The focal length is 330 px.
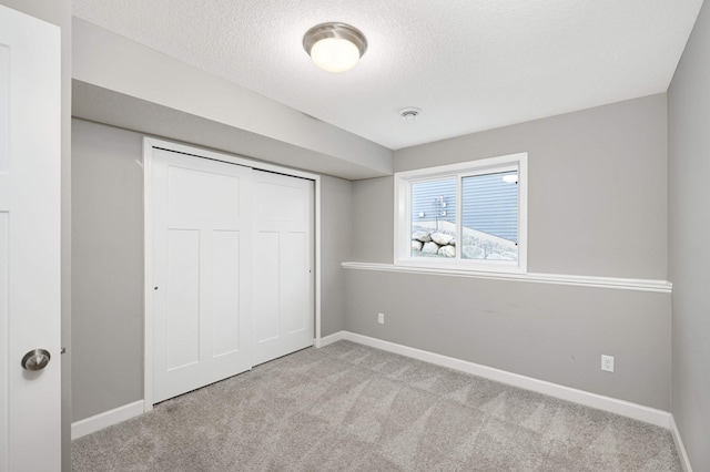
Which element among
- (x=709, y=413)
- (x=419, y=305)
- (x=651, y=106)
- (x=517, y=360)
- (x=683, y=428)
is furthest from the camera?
(x=419, y=305)

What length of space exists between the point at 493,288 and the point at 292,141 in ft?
7.21

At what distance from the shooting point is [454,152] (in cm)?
339

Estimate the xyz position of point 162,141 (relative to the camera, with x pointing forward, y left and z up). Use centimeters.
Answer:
(254, 147, 72)

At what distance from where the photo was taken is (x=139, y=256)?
8.00 ft

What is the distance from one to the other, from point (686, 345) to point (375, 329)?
2.68 metres

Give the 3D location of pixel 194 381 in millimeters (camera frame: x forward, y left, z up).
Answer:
(2768, 1332, -1212)

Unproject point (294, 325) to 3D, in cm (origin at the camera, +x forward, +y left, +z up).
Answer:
(371, 67, -99)

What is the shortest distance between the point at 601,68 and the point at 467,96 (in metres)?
0.79

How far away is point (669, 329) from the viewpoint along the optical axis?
225 centimetres

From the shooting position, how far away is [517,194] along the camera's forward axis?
10.1 feet

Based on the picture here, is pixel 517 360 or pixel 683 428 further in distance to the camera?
pixel 517 360

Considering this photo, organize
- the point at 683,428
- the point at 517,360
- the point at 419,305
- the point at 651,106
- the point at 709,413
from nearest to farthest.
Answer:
1. the point at 709,413
2. the point at 683,428
3. the point at 651,106
4. the point at 517,360
5. the point at 419,305

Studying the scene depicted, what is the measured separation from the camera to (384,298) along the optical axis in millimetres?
3867

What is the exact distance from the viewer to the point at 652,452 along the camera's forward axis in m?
2.00

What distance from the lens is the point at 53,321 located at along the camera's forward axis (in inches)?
43.6

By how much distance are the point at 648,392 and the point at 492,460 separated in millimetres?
1334

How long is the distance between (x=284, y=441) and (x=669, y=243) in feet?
9.43

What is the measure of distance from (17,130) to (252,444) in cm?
197

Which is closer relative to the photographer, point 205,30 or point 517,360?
point 205,30

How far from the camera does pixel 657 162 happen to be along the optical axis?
2.36m

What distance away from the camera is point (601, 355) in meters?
2.50

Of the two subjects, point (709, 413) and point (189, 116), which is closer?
point (709, 413)
